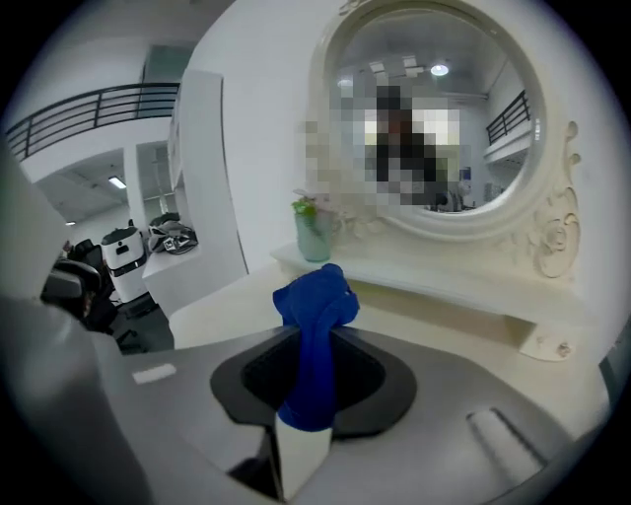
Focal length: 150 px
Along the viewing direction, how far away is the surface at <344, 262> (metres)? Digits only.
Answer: 0.289
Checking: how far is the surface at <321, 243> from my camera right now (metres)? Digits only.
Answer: 0.279
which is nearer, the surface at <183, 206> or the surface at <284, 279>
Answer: surface at <284, 279>
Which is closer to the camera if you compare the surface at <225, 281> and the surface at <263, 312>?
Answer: surface at <263, 312>
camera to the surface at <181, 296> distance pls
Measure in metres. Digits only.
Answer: 0.657
